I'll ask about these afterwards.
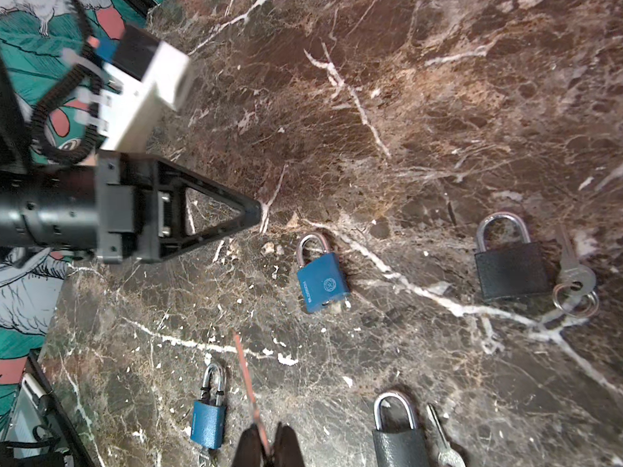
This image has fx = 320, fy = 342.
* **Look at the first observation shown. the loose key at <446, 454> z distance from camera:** 20 centimetres
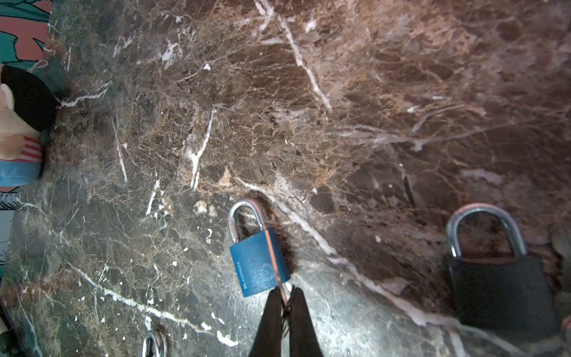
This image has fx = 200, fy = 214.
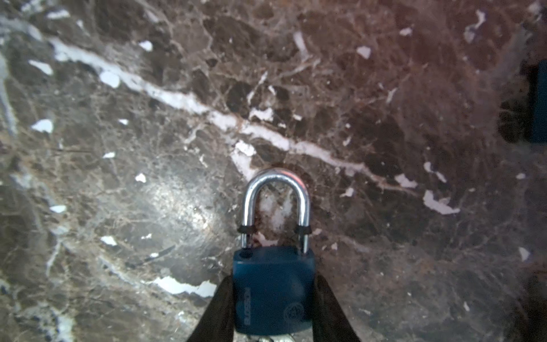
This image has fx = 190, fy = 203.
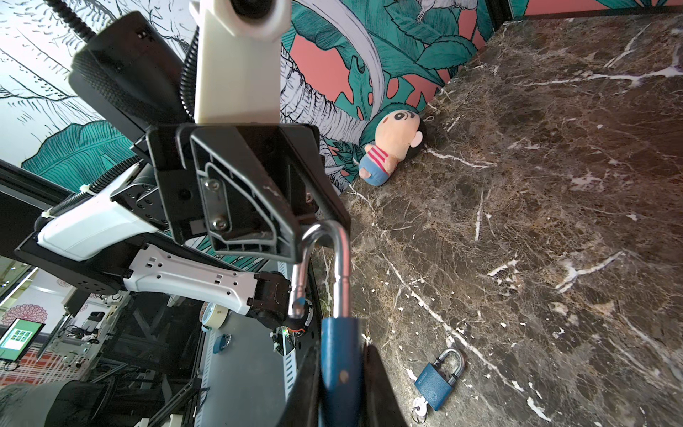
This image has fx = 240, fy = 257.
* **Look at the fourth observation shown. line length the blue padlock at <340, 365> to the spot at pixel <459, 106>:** 60 centimetres
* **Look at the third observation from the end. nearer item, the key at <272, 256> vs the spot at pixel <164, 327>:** the key at <272, 256>
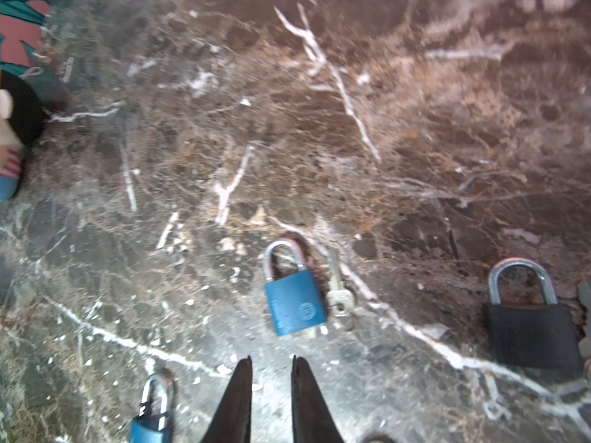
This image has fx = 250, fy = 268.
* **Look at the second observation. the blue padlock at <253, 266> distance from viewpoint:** 13 centimetres
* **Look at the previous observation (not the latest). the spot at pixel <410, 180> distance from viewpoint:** 53 centimetres
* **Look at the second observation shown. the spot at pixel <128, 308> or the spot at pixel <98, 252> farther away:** the spot at pixel <98, 252>
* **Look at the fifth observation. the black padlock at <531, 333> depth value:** 13 centimetres
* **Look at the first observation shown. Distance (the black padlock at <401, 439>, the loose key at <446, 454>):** 3 centimetres
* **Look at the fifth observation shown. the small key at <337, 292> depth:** 17 centimetres
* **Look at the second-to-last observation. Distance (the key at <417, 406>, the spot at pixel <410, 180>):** 38 centimetres
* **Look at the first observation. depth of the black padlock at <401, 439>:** 20 centimetres
